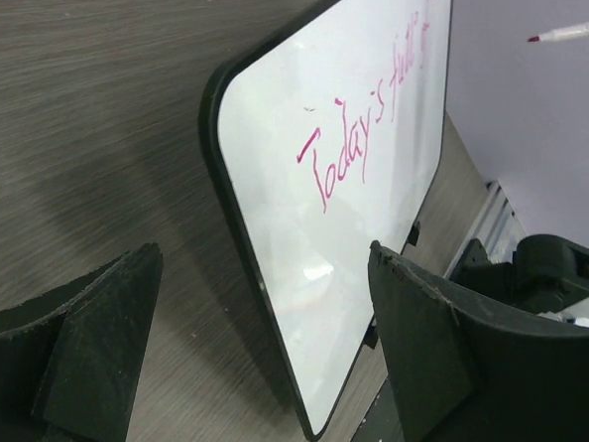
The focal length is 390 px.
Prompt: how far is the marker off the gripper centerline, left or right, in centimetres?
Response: Right by 21.2 cm

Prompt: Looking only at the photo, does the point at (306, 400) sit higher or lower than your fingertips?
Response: Lower

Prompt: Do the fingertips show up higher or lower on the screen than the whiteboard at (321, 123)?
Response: Lower

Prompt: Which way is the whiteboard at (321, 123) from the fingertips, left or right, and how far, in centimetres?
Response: Right by 3.1 cm

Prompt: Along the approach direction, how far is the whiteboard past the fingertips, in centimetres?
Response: 8.8 cm

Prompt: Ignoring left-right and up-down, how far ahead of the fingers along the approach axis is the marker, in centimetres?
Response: 18.1 cm

